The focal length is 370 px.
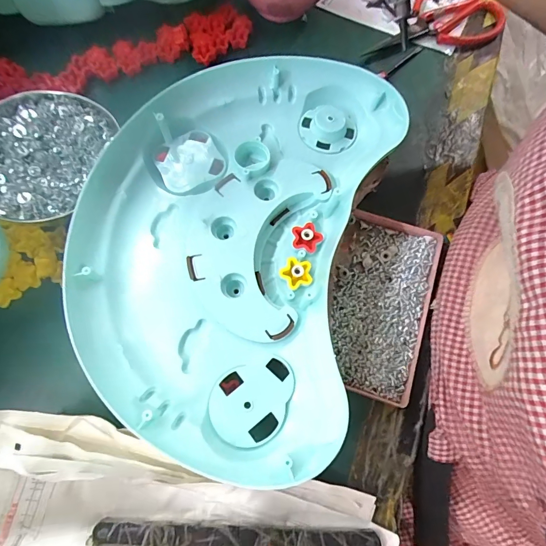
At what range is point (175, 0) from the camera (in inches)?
13.99

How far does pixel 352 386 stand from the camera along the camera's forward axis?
30.2 cm

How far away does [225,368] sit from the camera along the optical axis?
0.27 metres

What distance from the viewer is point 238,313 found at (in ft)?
0.92

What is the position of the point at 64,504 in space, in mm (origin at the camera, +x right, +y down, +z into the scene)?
(-143, 160, 253)

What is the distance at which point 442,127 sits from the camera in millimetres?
406

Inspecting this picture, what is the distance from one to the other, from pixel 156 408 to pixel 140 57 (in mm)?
351

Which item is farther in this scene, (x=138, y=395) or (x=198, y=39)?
(x=198, y=39)

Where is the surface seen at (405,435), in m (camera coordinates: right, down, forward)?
(0.106, 0.131, 0.296)

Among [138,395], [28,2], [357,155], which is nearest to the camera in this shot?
[138,395]

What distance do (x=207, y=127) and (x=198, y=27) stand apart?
6.24 inches

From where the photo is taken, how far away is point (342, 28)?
437 mm

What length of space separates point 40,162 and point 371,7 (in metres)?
0.43

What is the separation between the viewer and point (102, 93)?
0.40 m

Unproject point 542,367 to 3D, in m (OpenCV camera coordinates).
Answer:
(0.112, 0.039, 0.152)

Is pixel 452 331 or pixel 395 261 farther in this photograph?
pixel 395 261

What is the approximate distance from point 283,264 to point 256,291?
3.8 centimetres

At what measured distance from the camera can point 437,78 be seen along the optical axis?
0.43m

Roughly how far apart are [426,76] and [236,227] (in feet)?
1.03

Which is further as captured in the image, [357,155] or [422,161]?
[422,161]

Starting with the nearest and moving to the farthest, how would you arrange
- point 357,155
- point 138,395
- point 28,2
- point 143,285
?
point 138,395 → point 143,285 → point 357,155 → point 28,2

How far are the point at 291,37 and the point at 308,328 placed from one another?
358mm

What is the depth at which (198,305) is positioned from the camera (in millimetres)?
283
